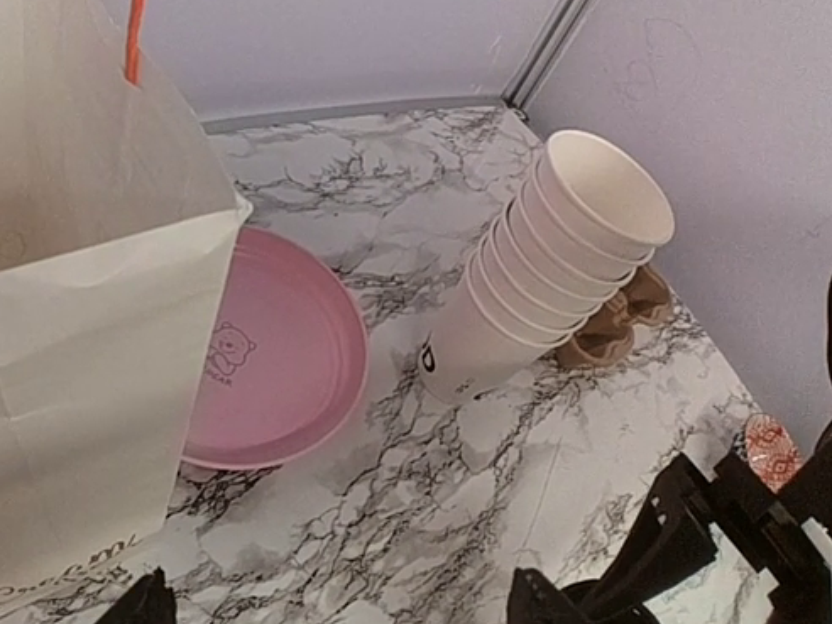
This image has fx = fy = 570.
1. Judged from the camera's view, is the sentence 'the paper cup at (601, 193) is not on the gripper's right' false or true?
(1) true
(2) false
2
2. Should the camera swing left or right to carry the paper cup at (601, 193) away from the centre of the view?
(1) right
(2) left
2
